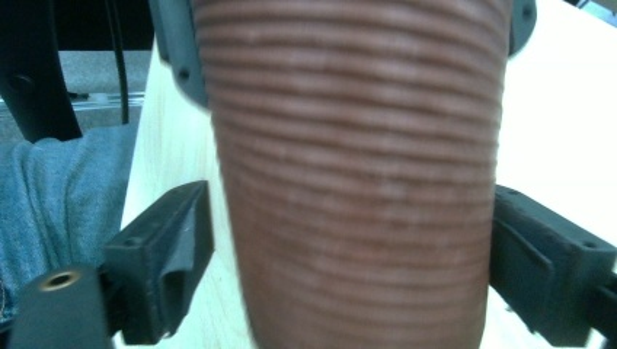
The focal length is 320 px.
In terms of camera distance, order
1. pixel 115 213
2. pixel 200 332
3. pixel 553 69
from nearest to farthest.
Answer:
pixel 200 332
pixel 115 213
pixel 553 69

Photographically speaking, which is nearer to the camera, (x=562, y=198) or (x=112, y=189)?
(x=562, y=198)

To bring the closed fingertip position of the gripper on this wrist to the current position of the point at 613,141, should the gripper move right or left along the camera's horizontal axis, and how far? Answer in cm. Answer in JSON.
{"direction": "right", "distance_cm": 24.5}

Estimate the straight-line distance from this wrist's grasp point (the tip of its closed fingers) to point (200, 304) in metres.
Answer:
0.09

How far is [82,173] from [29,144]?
0.207 ft

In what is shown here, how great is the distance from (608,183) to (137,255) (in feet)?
0.99

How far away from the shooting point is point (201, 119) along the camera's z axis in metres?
0.24

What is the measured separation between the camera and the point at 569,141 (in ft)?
0.84

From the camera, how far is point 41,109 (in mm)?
369

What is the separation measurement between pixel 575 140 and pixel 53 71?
0.52 m

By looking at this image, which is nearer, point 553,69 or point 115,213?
point 115,213

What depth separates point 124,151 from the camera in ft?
0.89

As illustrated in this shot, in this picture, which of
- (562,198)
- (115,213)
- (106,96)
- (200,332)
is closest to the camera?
(200,332)

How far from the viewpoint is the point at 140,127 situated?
230 millimetres

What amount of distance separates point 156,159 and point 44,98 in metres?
0.27

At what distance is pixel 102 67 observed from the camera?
1316 mm

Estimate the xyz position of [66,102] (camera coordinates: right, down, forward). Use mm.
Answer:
(-294, -90, 382)

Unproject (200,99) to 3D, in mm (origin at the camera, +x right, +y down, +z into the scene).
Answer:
(-29, -20, 84)

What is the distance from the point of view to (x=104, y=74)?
1.28 m

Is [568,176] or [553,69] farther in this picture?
[553,69]

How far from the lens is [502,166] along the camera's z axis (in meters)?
0.23

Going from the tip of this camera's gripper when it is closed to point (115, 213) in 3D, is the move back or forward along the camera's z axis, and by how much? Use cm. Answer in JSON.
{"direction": "forward", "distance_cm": 13.2}

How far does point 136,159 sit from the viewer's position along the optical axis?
0.689ft

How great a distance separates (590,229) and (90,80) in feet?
5.06

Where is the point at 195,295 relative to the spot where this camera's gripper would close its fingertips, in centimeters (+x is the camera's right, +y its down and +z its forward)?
(-6.4, 5.1, 4.2)

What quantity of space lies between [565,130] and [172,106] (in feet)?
1.07

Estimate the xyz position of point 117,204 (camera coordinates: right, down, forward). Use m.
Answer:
(-0.149, 0.022, 0.246)
